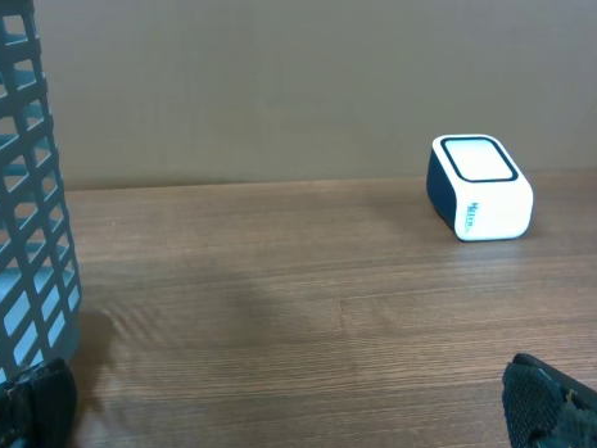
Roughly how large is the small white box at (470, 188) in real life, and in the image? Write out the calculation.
True size ≈ 12.1 cm
Edge pixels: (426, 188), (530, 188)
Size in the image = 530 - 426 = 104 px
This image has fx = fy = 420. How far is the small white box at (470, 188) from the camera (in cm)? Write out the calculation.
Depth = focal length · true size / size in the image = 420 · 12.1 / 104 = 48.9 cm
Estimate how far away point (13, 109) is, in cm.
23.0
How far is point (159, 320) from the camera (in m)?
0.366
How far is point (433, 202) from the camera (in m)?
0.539
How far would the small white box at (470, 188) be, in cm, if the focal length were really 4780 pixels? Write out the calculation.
Depth = focal length · true size / size in the image = 4780 · 12.1 / 104 = 556.1 cm
